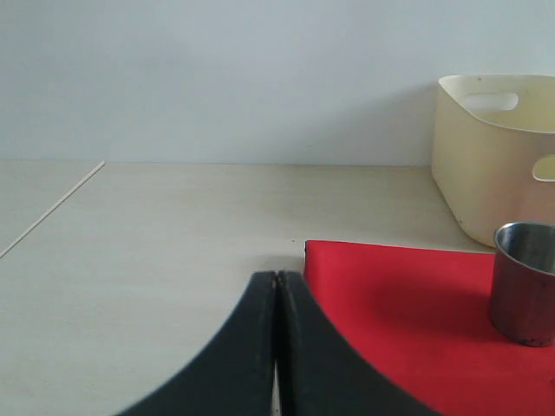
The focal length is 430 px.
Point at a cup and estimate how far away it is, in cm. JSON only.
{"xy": [525, 281], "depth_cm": 33.0}
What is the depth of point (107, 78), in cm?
66.8
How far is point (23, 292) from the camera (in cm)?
43.8
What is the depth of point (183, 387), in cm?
6.4
